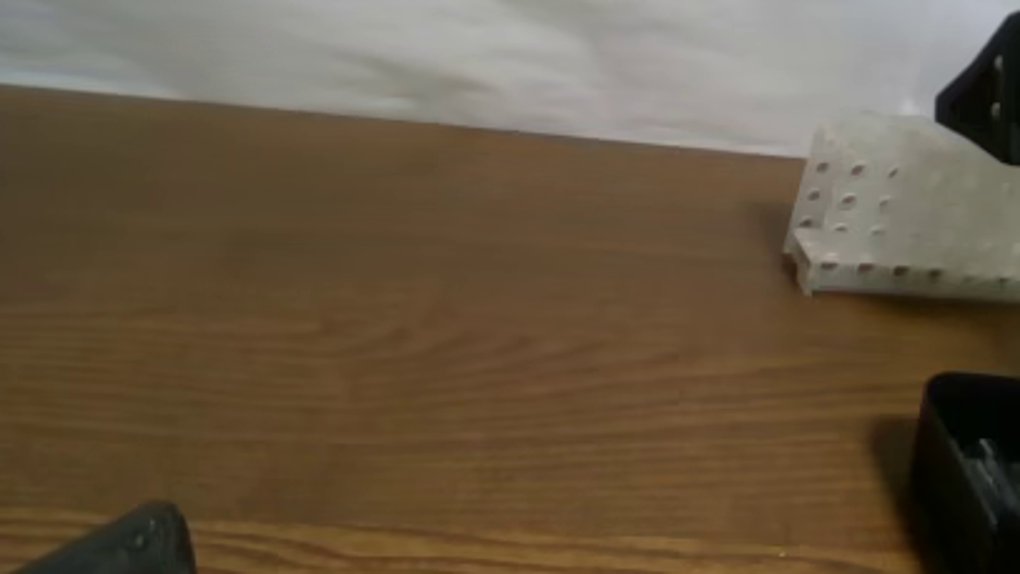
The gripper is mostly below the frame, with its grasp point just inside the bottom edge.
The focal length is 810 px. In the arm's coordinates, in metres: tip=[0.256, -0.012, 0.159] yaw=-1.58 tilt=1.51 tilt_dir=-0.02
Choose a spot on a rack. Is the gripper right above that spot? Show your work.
Rack: pixel (956, 221)
Going straight down, the gripper lands: below the image
Gap right in the image ≈ 0.216 m
Gap up in the image ≈ 0.348 m
Image right, in the arm's axes = (cos(yaw), sin(yaw)) = (cos(-1.58), sin(-1.58)) = (-0.009, -1.000)
Image up, in the arm's axes = (-sin(yaw), cos(yaw)) = (1.000, -0.009)
Move = gap right × image right + gap up × image up = 0.216 × (-0.009, -1.000) + 0.348 × (1.000, -0.009) = (0.346, -0.219) m
Target = tip + move = (0.256, -0.012) + (0.346, -0.219) = (0.602, -0.231) m
Distance to move = √(0.346² + (-0.219)²) = 0.409 m
Lined up (within 0.02 m)? 0.409 ≥ 0.02, so no
